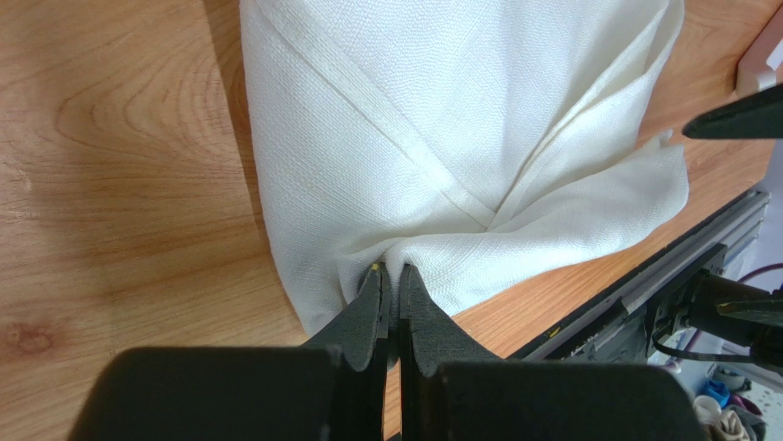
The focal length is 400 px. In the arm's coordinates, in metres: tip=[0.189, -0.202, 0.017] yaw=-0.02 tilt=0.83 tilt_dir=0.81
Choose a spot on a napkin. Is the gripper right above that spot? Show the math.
Napkin: pixel (441, 120)
Spot straight below the gripper: (377, 264)
Gap right in the image ≈ 0.031 m
Gap up in the image ≈ 0.055 m
Image right, in the arm's axes = (cos(yaw), sin(yaw)) = (cos(-0.02), sin(-0.02)) = (1.000, -0.020)
Image up, in the arm's axes = (-sin(yaw), cos(yaw)) = (0.020, 1.000)
Move = gap right × image right + gap up × image up = 0.031 × (1.000, -0.020) + 0.055 × (0.020, 1.000) = (0.032, 0.054) m
Goal = tip + move = (0.189, -0.202) + (0.032, 0.054) = (0.221, -0.148) m
Distance to move = √(0.032² + 0.054²) = 0.063 m
Lined up (within 0.02 m)? 0.063 ≥ 0.02, so no
